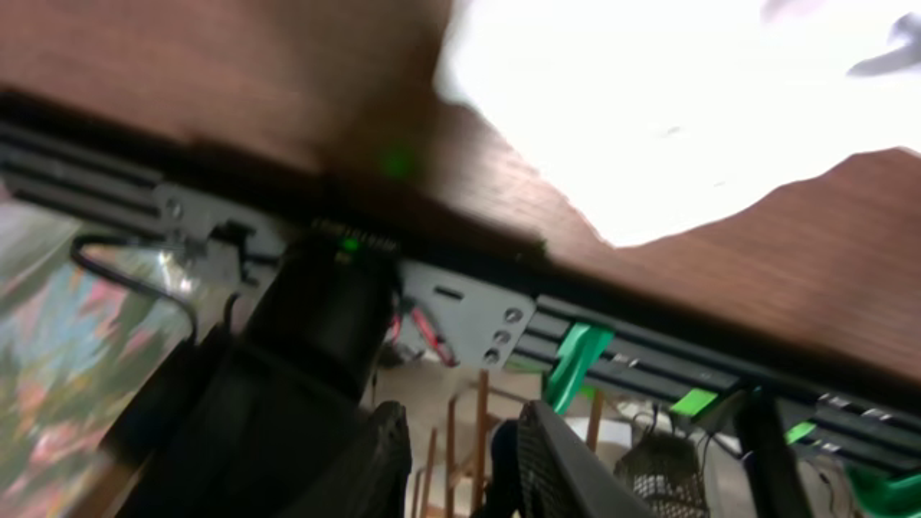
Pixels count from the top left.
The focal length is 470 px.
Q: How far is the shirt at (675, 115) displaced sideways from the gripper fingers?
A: right 8.5 centimeters
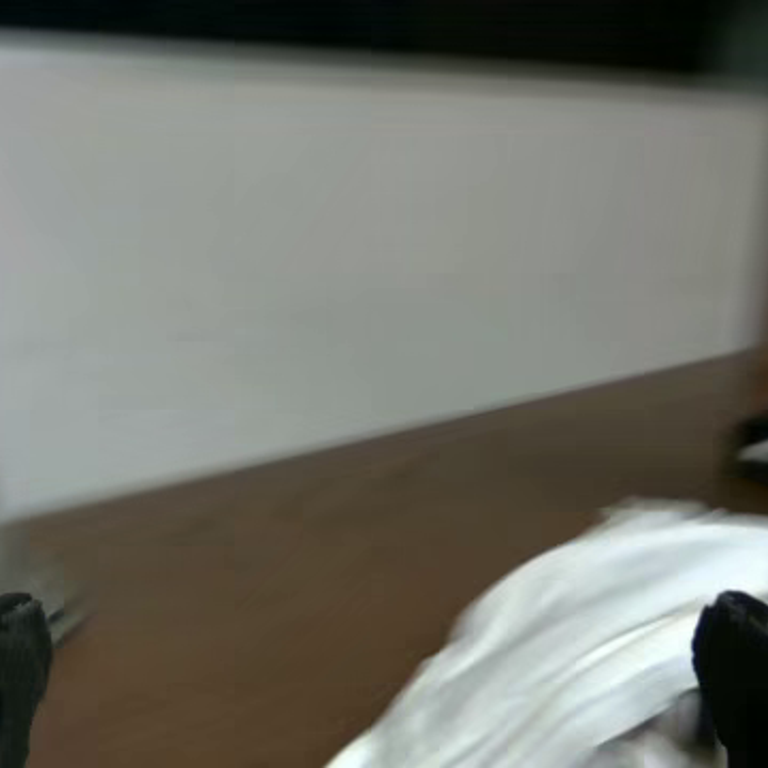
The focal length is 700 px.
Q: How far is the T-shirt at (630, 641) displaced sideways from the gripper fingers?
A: right 11.7 centimeters
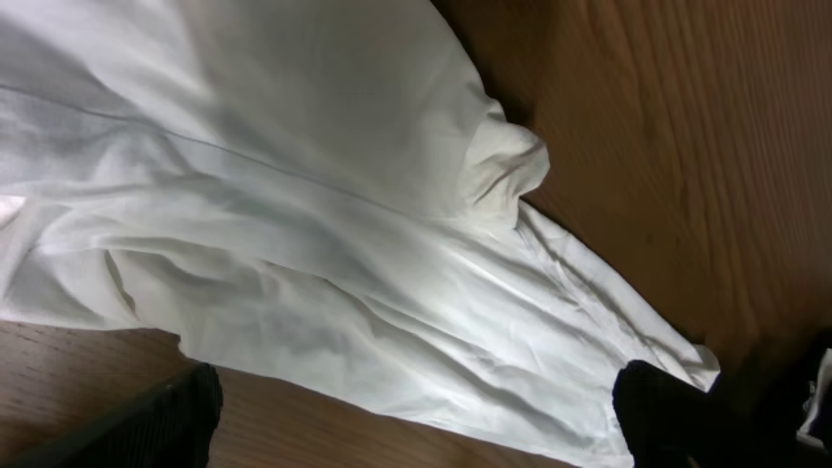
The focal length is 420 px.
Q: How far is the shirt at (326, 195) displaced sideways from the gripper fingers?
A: left 4.7 centimeters
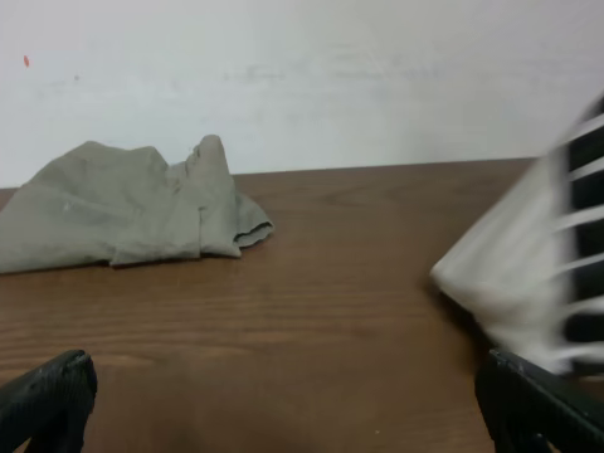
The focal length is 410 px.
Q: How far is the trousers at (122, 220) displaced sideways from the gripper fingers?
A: left 17.2 centimeters
